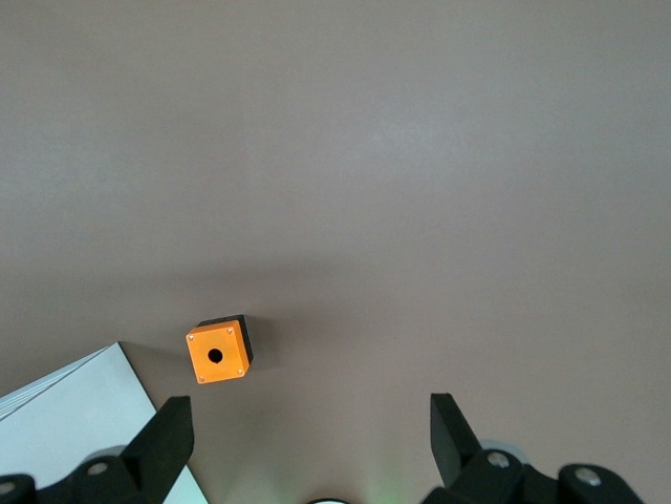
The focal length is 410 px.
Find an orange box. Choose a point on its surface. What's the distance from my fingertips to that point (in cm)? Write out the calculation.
Where the fingertips would meet: at (311, 401), depth ≈ 16.4 cm
Orange box: at (220, 349), depth ≈ 58.7 cm
Forward = object depth - fingertip depth = 58.7 - 16.4 = 42.3 cm
Right of the fingertips ≈ -15.9 cm
Down from the fingertips ≈ 7.8 cm
Distance = √(forward² + right² + down²) = √(42.3² + (-15.9)² + 7.8²) = 45.9 cm
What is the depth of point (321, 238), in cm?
62.4
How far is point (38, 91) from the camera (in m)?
0.597
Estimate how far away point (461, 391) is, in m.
0.658
